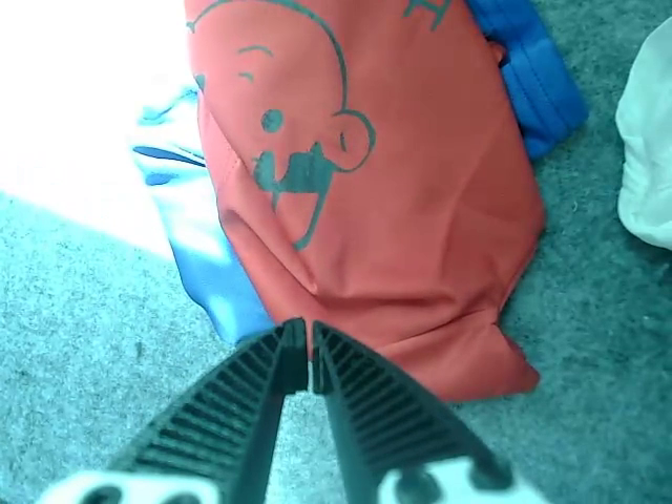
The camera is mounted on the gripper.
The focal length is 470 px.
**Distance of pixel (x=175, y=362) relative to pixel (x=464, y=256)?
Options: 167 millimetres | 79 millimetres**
167 millimetres

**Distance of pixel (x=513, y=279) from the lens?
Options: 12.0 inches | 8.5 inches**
8.5 inches

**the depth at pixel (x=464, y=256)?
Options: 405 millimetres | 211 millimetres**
211 millimetres

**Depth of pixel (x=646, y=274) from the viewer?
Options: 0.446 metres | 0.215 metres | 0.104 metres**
0.215 metres

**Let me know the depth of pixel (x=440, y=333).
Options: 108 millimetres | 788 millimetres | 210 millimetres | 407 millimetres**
210 millimetres

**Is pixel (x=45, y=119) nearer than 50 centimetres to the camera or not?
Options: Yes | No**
Yes

